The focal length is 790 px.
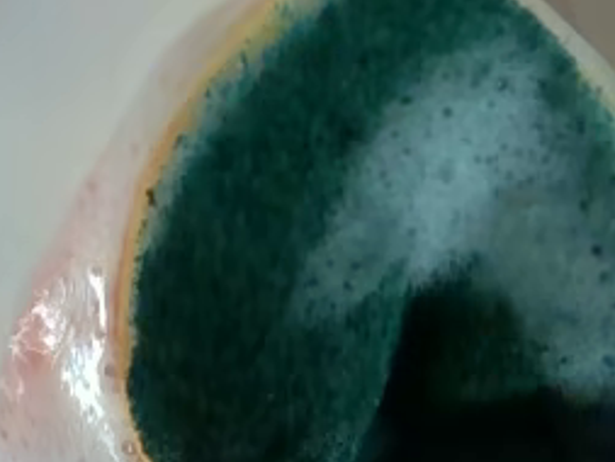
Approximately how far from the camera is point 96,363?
90 millimetres

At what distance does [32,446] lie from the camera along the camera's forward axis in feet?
0.30

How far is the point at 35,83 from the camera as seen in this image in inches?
3.44

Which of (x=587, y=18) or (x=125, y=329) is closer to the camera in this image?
(x=125, y=329)

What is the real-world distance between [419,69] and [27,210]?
0.155 ft

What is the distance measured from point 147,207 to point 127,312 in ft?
0.04

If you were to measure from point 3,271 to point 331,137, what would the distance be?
4.1cm

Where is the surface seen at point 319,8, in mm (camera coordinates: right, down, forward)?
(1, -24, 87)

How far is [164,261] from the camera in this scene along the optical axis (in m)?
0.09

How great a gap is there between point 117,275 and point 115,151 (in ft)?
0.05

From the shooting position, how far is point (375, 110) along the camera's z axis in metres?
0.09

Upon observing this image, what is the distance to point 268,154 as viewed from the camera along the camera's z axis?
0.287 feet

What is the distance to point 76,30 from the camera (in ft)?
0.29

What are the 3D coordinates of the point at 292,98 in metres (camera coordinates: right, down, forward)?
(-0.002, -0.014, 0.087)

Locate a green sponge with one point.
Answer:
(463, 317)

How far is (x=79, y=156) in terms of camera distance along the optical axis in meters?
0.09
